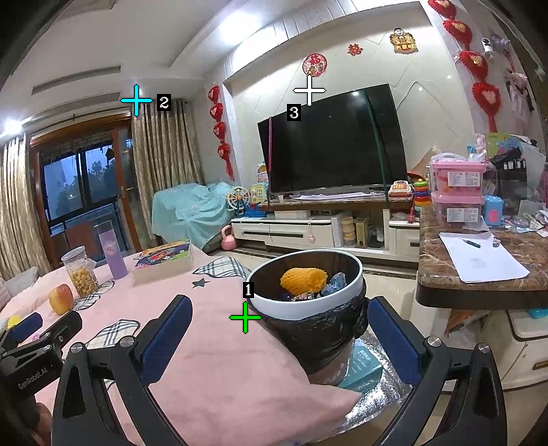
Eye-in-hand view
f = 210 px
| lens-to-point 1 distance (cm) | 30.5 |
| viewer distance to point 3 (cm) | 152.6 |
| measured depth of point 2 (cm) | 193.2 |
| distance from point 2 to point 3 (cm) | 232.3 |
